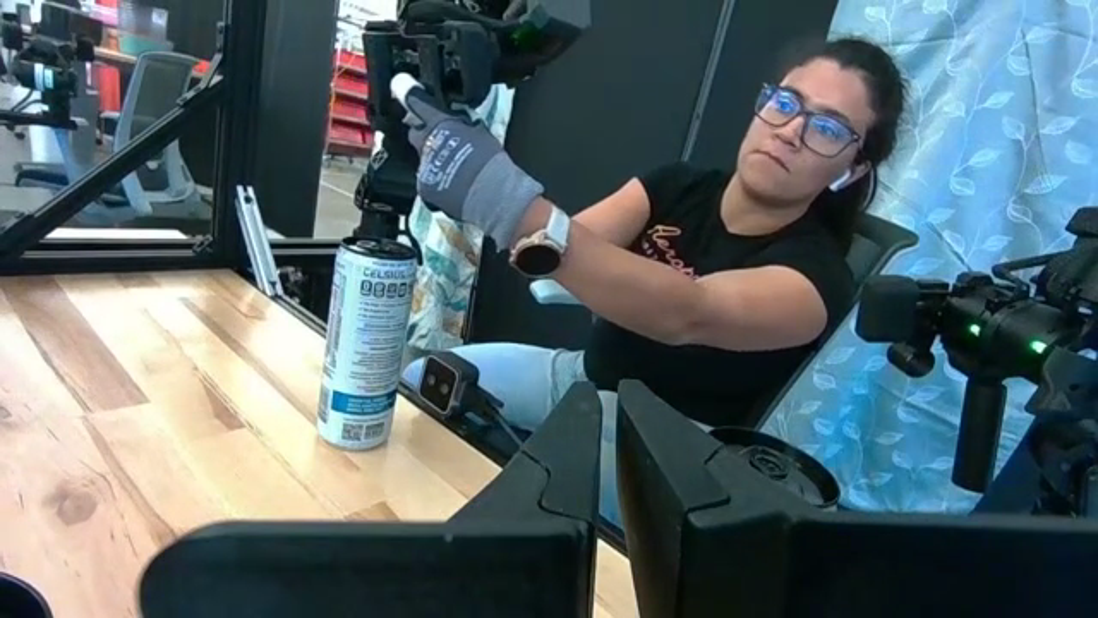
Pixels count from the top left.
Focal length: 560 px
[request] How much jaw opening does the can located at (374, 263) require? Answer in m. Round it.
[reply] Best guess: 0.06 metres.
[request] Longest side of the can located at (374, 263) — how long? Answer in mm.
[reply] I'd say 161 millimetres.
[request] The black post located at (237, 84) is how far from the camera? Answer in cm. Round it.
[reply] It's roughly 64 centimetres from the lens.
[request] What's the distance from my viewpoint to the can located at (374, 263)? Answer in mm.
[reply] 392 millimetres or so.
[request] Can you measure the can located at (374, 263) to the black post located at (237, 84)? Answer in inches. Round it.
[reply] 16 inches or so.
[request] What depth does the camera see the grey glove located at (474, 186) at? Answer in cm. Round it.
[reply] Depth: 40 centimetres.
